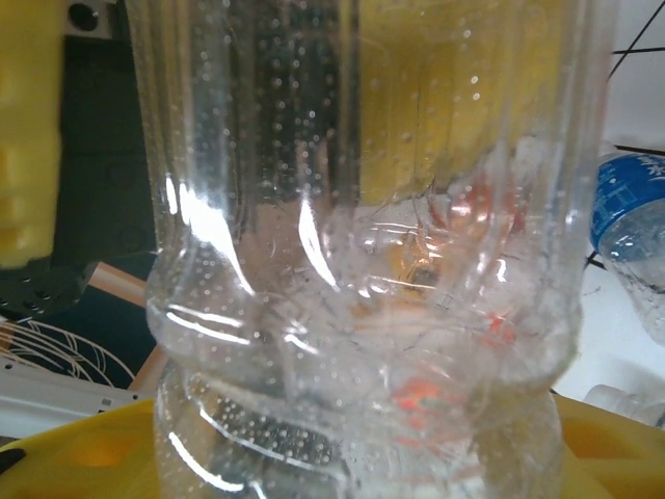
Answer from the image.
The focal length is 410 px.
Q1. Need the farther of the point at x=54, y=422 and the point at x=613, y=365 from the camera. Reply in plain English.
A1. The more distant is the point at x=54, y=422.

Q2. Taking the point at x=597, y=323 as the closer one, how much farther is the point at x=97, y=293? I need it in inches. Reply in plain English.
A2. The point at x=97, y=293 is 14.1 inches farther back.

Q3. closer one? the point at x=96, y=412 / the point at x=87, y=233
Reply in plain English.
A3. Pretty sure it's the point at x=87, y=233.

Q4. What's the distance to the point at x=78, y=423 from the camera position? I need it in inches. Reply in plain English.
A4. Approximately 2.8 inches.

